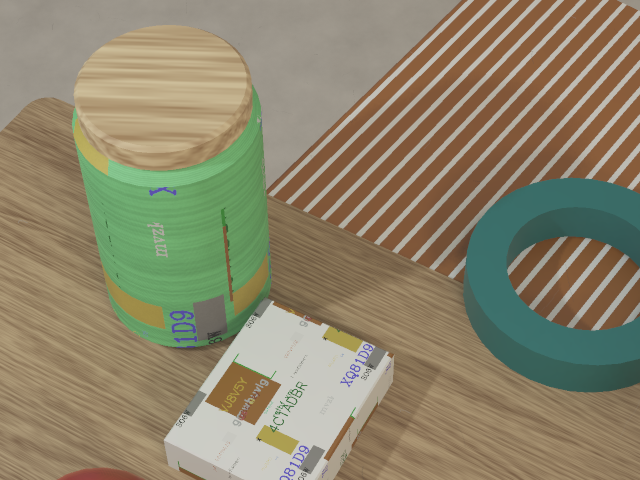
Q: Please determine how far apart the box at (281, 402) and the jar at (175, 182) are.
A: 0.120 m.
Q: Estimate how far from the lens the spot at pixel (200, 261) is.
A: 0.641 m.
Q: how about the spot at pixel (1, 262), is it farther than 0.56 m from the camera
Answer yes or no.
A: Yes.
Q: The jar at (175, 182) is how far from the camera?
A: 0.598 m.
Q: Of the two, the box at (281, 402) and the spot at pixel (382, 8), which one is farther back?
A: The spot at pixel (382, 8).
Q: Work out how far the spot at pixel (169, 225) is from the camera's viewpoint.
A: 0.618 m.
